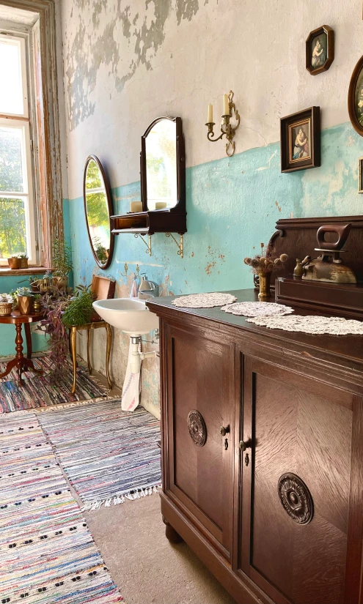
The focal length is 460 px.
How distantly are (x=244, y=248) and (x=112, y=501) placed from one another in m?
1.59

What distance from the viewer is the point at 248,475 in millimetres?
1507

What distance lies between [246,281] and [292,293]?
74 centimetres

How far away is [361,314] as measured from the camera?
1.45 meters

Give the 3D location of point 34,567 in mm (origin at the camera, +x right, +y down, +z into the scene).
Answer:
(-666, 1203, 2086)

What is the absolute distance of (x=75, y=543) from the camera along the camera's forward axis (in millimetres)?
2242

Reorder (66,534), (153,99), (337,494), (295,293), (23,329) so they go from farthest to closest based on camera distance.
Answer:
(23,329), (153,99), (66,534), (295,293), (337,494)

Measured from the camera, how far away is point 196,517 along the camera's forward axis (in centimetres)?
191

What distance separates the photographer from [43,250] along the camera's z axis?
19.4 feet

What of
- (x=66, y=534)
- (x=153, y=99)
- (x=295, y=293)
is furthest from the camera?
(x=153, y=99)

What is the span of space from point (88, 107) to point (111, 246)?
1.55 m

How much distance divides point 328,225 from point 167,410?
3.48ft

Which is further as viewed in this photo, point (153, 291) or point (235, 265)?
point (153, 291)

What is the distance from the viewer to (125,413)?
3.88m

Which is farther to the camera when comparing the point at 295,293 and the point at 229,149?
the point at 229,149

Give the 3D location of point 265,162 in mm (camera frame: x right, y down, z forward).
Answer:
(409, -682, 2258)

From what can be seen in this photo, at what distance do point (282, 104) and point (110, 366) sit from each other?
3263 mm

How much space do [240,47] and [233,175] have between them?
63 centimetres

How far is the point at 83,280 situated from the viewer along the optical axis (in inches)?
216

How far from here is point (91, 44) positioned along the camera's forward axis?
454 cm

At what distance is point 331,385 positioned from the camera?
1.13 metres

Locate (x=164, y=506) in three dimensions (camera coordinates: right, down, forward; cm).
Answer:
(-8, 98, 220)

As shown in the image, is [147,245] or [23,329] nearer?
[147,245]
